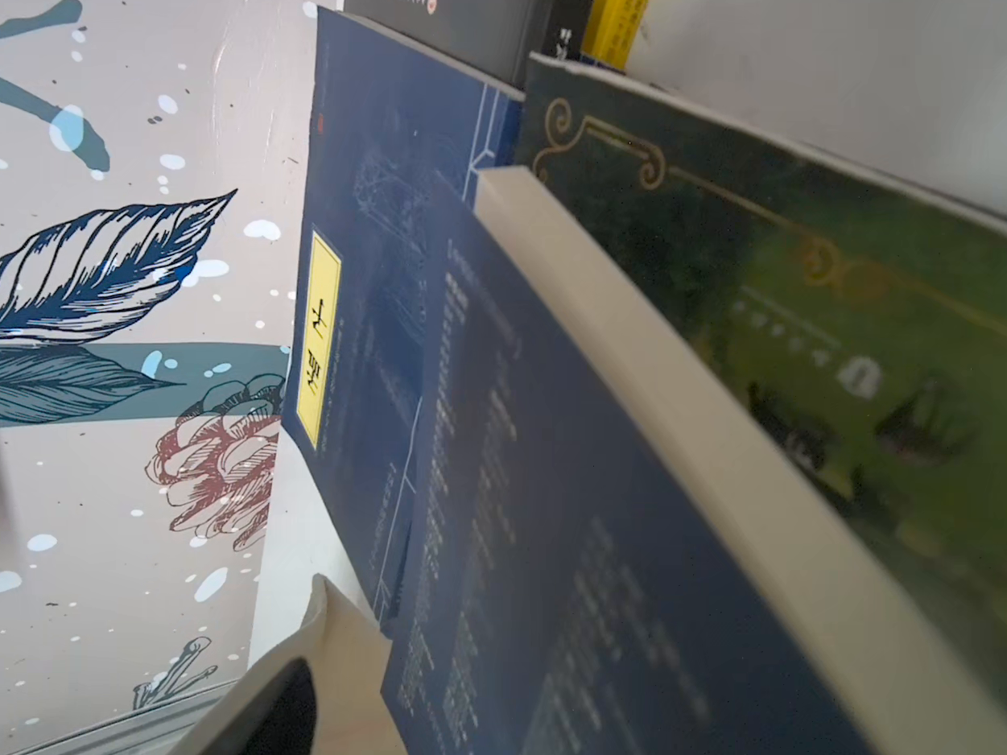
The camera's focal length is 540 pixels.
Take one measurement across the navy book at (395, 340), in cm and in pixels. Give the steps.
True span: about 18.7 cm
Edges: (373, 608), (421, 45)
Apparent span = sqrt((421 - 373)^2 + (608 - 45)^2) = 565 px
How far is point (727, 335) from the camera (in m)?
0.094
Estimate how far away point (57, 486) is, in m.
0.521
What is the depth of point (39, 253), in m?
0.400
